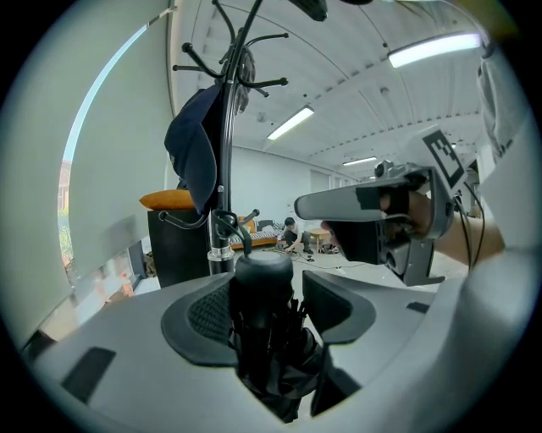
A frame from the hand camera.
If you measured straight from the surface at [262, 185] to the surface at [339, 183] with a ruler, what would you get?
3.72 m
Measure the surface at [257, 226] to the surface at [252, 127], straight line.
2.34 m
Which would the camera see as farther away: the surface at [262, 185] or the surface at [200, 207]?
The surface at [262, 185]
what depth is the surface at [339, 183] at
5.11 m
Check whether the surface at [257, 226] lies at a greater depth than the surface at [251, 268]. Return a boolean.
True
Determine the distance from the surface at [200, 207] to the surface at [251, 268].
0.16 m
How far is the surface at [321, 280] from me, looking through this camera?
0.07 m
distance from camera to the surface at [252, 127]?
2.37 m
